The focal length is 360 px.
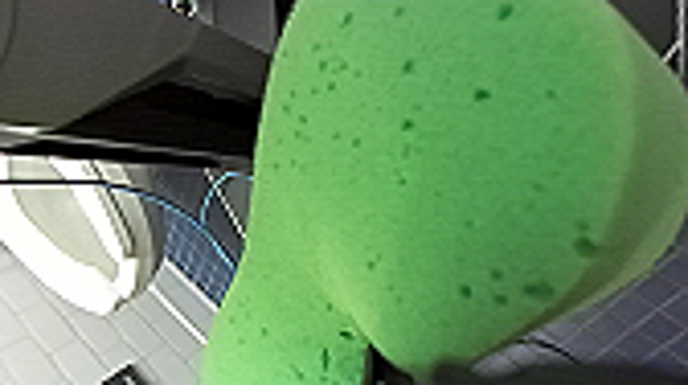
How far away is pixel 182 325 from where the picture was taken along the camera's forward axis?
3.770 ft

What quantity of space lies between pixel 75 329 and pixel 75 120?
3.967 ft

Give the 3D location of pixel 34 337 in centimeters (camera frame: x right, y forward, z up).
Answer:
(-86.4, 102.3, -41.1)

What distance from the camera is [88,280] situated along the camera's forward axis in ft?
2.438

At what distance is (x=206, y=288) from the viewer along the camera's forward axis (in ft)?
3.835

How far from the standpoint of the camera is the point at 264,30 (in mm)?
509

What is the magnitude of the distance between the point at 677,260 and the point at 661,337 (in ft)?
0.412

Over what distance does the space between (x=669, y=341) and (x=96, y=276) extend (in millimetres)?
984

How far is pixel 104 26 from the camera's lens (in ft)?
0.483

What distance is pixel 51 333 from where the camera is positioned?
3.425ft

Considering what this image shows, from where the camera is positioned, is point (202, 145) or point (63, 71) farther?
point (202, 145)

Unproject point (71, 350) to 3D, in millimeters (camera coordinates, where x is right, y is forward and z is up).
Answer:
(-760, 1027, -447)

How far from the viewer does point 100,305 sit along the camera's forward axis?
0.713m

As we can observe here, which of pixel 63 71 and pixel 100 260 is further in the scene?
pixel 100 260

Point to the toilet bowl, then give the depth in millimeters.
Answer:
[71, 247], 783 millimeters

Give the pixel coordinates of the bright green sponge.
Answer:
[440, 194]

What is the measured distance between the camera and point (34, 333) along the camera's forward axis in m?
1.033

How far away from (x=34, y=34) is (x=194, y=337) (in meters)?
1.180

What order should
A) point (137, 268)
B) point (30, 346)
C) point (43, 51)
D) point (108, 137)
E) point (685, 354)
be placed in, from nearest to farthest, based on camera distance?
1. point (43, 51)
2. point (108, 137)
3. point (685, 354)
4. point (137, 268)
5. point (30, 346)
